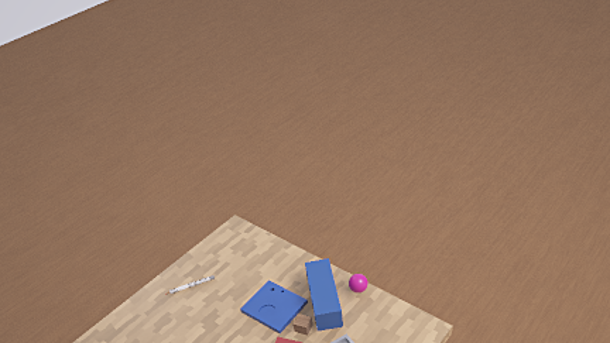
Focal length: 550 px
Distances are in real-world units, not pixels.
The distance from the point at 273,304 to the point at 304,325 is 10.5 cm.
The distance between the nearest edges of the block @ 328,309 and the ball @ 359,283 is 3.2 cm.
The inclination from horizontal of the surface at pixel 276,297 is 1°.
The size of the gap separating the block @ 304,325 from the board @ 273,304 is 1.6 cm.
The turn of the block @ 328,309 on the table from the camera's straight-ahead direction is 3°.
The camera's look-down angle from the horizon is 36°.
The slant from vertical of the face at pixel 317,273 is 90°.
